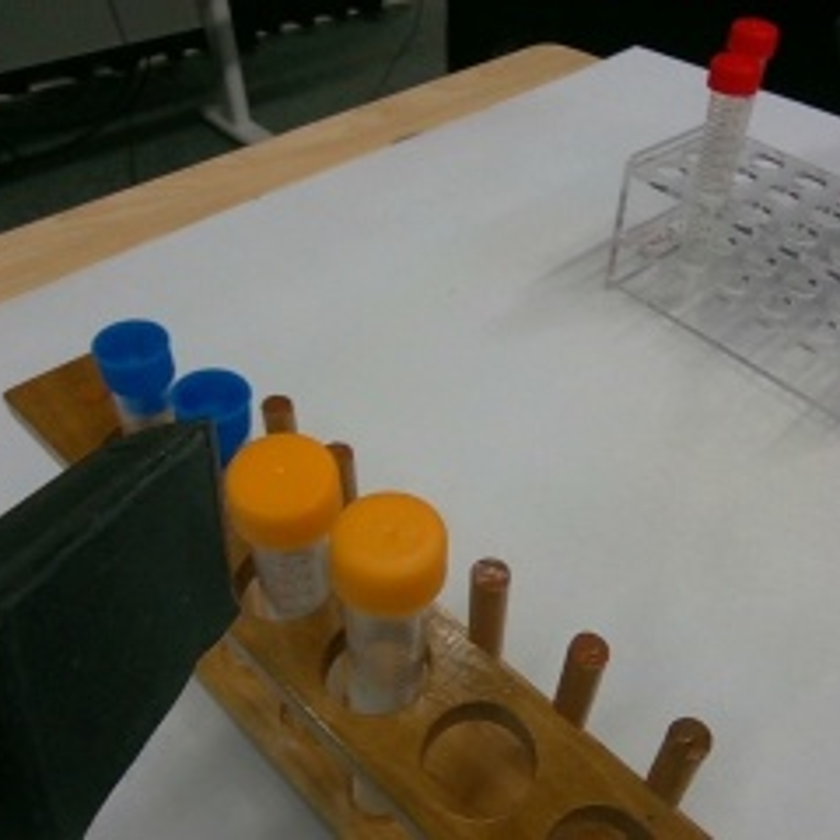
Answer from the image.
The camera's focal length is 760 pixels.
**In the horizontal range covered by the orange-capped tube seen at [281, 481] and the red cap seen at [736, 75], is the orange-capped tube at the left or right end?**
left

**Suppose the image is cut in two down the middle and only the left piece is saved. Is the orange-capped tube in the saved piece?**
yes

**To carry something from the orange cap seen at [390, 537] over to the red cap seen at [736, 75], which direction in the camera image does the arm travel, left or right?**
right

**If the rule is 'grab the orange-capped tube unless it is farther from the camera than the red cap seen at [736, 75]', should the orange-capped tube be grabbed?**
yes

